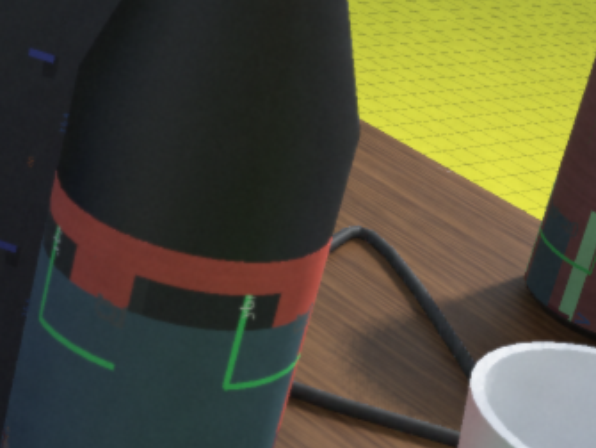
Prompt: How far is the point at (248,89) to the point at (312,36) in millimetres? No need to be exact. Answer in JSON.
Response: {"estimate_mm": 17}

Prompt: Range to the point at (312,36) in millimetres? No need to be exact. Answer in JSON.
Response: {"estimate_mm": 337}

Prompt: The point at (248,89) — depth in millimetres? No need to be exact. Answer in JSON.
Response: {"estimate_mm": 332}

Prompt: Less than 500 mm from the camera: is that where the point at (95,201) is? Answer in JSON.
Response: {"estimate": true}

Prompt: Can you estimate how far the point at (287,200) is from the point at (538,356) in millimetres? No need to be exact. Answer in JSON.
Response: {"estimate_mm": 88}

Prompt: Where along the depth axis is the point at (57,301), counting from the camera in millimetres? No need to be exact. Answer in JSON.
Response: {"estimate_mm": 357}

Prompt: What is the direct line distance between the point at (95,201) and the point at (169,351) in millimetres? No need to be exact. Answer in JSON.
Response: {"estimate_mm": 34}

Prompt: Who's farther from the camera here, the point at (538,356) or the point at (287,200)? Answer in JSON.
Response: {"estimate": "point at (538,356)"}

